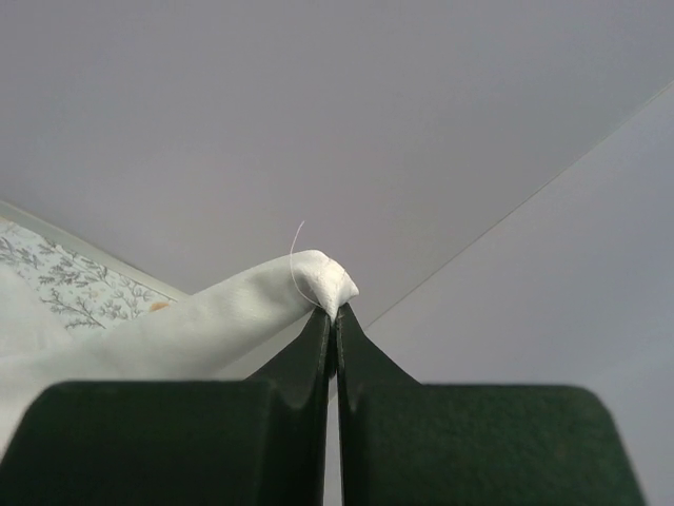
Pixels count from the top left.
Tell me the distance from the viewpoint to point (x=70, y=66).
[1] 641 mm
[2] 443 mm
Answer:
[2]
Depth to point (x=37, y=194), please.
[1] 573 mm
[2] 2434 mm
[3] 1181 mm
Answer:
[1]
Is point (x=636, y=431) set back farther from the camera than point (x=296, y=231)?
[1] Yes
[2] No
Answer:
[2]
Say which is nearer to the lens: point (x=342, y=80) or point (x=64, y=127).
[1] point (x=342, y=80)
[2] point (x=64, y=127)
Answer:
[1]
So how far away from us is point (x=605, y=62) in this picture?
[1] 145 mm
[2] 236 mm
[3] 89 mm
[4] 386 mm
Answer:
[4]
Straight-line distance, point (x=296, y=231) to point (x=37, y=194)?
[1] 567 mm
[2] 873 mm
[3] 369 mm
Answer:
[3]
